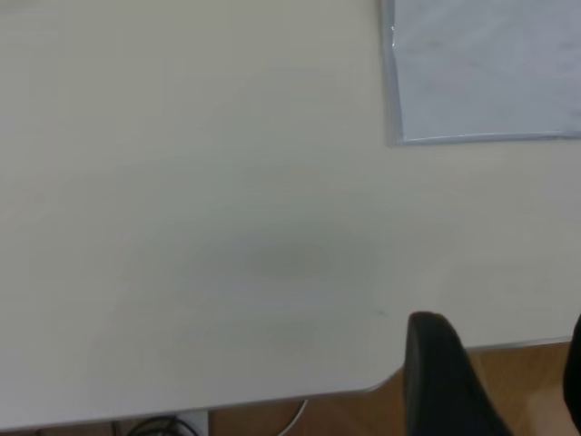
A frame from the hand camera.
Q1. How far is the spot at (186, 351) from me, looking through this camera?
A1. 46.6 centimeters.

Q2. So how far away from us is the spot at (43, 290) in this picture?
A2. 48.8 centimeters.

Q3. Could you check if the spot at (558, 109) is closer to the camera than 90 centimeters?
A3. Yes.

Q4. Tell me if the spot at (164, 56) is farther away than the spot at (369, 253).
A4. Yes.

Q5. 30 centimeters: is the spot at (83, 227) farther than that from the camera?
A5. Yes.

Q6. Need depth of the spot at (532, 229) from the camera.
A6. 51.8 centimeters.

